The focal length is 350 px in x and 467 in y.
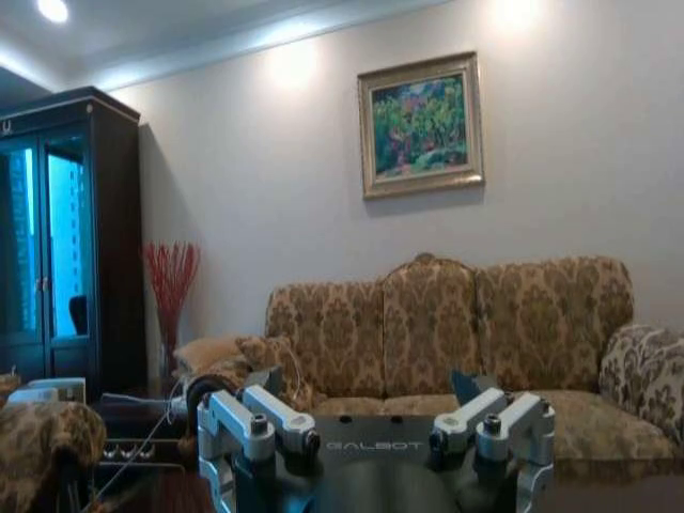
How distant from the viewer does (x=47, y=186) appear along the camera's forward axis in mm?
2479

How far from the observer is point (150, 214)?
2.76 meters

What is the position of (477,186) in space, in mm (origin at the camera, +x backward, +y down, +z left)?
(-2238, -373, -850)

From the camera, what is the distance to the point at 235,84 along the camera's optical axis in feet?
8.63

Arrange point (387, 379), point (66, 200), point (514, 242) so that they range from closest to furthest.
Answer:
point (387, 379), point (514, 242), point (66, 200)

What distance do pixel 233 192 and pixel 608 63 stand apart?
253.6 cm

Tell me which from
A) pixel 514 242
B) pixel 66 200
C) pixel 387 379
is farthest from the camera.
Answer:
pixel 66 200

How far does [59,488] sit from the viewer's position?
3.882ft

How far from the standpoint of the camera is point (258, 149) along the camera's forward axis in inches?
101.14

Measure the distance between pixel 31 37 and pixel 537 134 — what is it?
370.4 cm

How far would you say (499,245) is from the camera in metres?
2.19

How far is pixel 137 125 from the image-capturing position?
2.76 m

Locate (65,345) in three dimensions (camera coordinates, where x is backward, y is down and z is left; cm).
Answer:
(-238.6, 42.8, 194.5)

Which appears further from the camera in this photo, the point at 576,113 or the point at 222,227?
the point at 222,227

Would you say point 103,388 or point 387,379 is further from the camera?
point 103,388

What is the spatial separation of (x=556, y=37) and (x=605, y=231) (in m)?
0.95

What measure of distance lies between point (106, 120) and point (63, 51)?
32.22 inches

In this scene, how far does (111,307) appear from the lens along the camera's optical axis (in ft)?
7.97

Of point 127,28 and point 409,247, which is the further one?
point 127,28

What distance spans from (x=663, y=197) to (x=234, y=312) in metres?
2.77

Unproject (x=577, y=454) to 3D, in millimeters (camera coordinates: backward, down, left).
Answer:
(-1194, 498, -805)

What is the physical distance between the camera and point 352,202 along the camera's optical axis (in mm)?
2406

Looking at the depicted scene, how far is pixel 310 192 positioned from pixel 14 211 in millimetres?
2219
